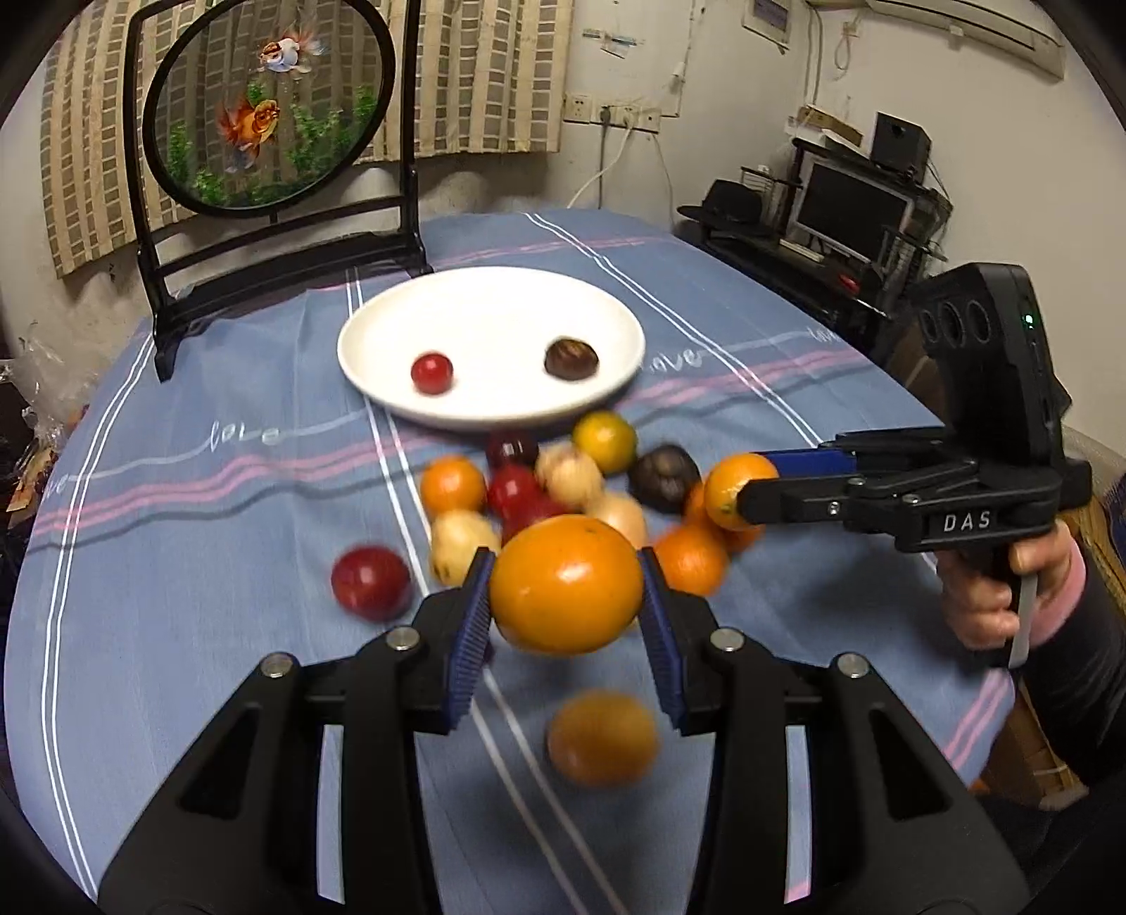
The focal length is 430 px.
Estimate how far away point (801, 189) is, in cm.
123.7
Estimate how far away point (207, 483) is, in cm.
22.8
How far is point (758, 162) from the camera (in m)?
1.276
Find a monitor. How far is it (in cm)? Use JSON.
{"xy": [852, 208], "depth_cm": 108.0}
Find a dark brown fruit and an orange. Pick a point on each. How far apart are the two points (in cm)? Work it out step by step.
Dark brown fruit: at (572, 360), depth ~ 32.7 cm
Orange: at (602, 736), depth ~ 13.6 cm
Difference across the image ~ 17.5 cm
Depth difference = 32.7 - 13.6 = 19.1 cm
Total distance = sqrt(difference across the image**2 + depth difference**2) = sqrt(17.5**2 + 19.1**2) = 25.9 cm
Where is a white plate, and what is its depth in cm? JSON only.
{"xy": [395, 317], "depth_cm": 37.8}
